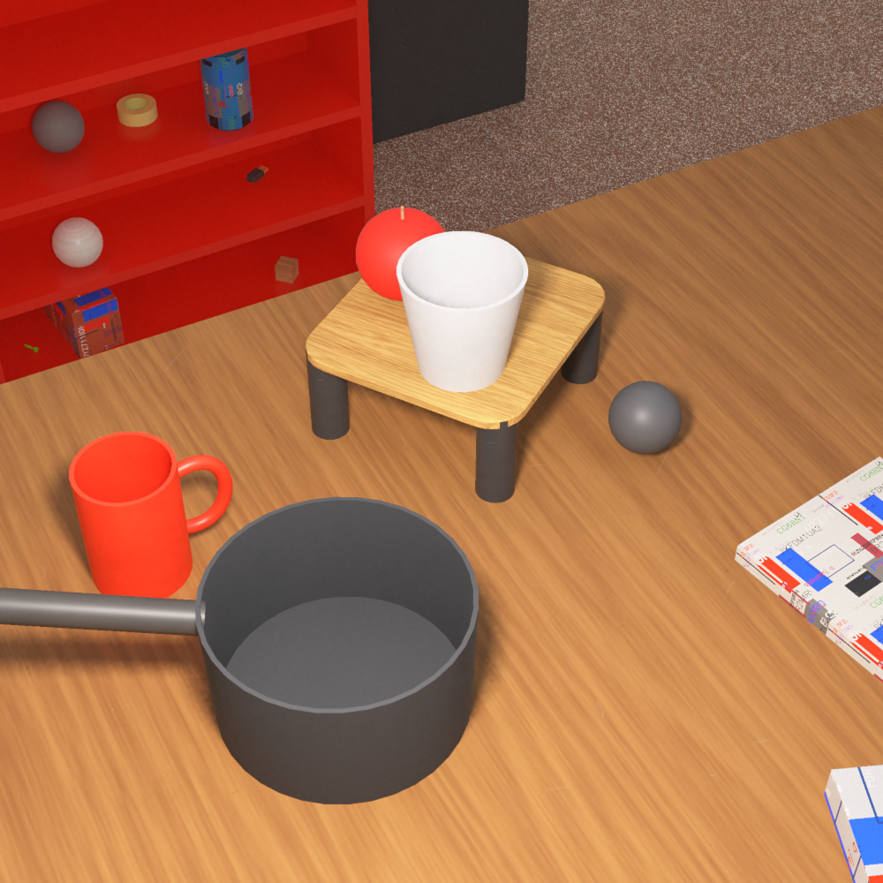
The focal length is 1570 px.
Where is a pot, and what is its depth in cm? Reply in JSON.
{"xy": [317, 644], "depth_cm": 103.3}
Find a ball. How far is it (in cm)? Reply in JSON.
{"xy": [645, 417], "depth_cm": 113.1}
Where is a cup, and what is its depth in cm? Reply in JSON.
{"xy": [462, 283], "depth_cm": 111.5}
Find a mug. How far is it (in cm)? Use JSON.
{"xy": [144, 527], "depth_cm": 101.5}
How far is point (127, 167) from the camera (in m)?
2.037
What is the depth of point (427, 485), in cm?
114.5
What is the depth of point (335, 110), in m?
2.136
